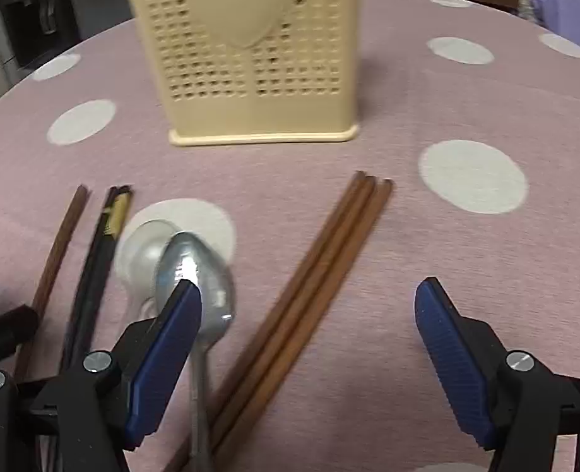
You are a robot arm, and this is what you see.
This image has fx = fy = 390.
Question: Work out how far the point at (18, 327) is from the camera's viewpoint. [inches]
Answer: about 5.9 in

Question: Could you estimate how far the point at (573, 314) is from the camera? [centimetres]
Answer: about 15.1 cm

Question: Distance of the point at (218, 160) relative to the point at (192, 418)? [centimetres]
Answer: about 16.2 cm

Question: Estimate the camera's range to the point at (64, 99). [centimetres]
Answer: about 33.9 cm

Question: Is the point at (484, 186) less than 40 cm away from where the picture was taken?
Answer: yes

